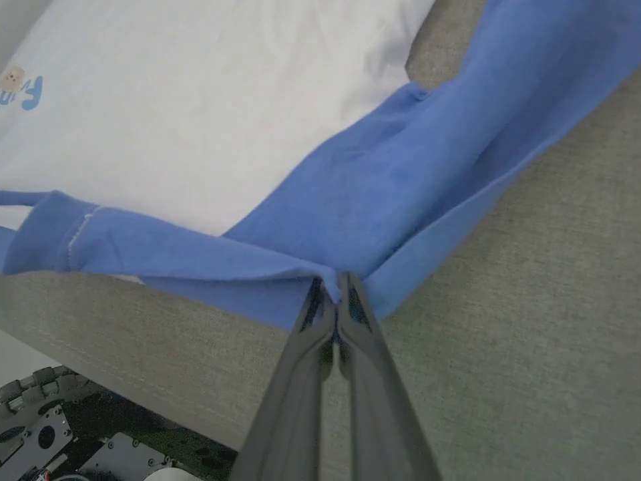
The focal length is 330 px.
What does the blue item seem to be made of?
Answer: It seems to be made of soft fabric.
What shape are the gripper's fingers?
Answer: They are long and taper to narrow tips.
Find the distance between the garment located at (379, 201) and the camera.
Answer: About 0.128 m
camera to point (440, 206) distance pls
Answer: About 0.127 m
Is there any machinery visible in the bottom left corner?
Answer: Yes, part of a machine with metal plates is visible there.
